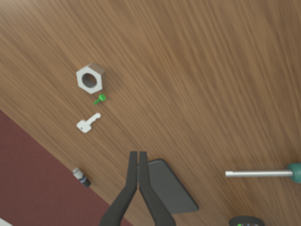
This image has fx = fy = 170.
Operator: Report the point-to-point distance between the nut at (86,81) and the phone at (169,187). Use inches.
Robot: 9.5
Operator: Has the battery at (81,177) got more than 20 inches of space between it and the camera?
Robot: no
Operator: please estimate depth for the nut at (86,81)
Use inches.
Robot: 8.6
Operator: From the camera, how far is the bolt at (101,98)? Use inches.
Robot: 9.0
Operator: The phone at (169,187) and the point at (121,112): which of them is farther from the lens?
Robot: phone at (169,187)
